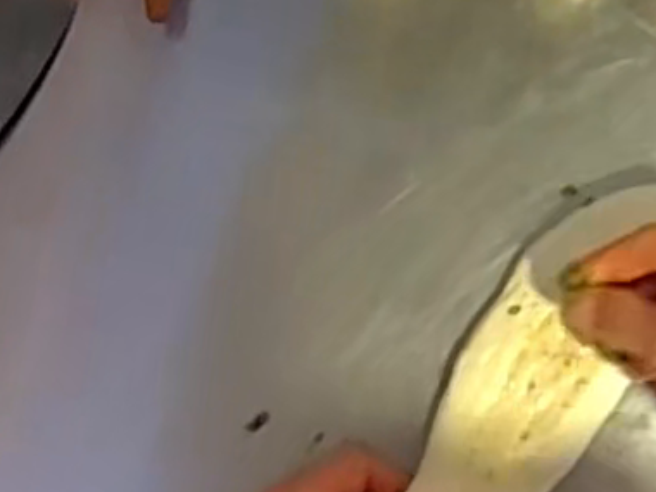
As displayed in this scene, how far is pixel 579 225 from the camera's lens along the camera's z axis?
491mm

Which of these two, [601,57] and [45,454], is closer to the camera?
[601,57]

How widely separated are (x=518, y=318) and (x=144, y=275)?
468mm

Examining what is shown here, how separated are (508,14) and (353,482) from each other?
8.18 inches

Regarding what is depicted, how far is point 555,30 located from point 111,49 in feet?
1.316

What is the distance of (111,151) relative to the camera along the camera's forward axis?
0.853 metres

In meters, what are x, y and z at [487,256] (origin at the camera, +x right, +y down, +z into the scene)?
(0.068, 0.004, 0.506)

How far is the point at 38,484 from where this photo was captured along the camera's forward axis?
2.966ft

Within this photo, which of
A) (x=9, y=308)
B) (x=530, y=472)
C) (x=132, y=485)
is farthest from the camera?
(x=132, y=485)

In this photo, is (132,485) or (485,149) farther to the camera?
(132,485)

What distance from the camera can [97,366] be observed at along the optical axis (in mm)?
899

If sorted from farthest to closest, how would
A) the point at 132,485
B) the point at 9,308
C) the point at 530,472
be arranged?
the point at 132,485 > the point at 9,308 > the point at 530,472

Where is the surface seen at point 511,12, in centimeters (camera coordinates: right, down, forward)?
(8.0, -10.2, 50.9)

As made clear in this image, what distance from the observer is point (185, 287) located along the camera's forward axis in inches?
35.73

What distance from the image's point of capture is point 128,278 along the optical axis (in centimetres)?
89.5

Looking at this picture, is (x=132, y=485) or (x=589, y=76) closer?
(x=589, y=76)

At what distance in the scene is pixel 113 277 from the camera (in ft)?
2.909

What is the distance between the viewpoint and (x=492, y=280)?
504 millimetres

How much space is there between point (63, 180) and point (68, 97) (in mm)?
62

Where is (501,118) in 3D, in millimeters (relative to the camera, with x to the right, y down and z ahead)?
(75, -55, 507)

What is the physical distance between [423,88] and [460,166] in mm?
37

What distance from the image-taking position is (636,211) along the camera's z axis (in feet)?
1.604

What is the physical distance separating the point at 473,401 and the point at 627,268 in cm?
8.4
